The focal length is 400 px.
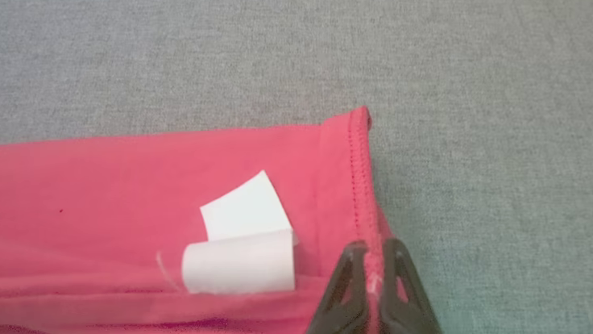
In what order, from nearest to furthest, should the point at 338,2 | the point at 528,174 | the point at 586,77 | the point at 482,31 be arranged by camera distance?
the point at 528,174 → the point at 586,77 → the point at 482,31 → the point at 338,2

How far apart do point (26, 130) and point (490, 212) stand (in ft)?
0.717

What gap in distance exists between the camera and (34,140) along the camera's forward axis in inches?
8.27

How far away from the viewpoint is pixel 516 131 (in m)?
0.176

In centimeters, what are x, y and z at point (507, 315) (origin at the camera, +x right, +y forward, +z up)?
(8.1, 13.7, -5.7)

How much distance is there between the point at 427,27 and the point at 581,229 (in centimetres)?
13.2

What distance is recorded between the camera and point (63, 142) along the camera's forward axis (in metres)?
0.193

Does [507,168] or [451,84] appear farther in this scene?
[451,84]

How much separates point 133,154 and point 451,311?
0.466ft

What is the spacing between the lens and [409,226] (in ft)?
0.528

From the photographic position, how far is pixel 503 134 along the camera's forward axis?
0.579 ft

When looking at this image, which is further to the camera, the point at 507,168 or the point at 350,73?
the point at 350,73

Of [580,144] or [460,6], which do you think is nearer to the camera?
[580,144]

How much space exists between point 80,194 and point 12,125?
7.8 cm

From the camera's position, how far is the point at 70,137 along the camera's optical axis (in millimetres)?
207

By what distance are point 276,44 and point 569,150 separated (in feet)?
0.506

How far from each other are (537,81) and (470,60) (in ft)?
0.115

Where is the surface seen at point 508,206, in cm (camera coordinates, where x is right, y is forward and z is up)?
(9.1, 15.8, -1.6)

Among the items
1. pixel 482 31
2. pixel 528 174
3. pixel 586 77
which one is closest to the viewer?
pixel 528 174

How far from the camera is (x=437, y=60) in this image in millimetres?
203

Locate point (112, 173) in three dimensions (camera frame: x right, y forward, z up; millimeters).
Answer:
(-71, 171, -4)

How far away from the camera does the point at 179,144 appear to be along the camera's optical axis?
6.89 inches

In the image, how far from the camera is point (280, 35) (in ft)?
0.737
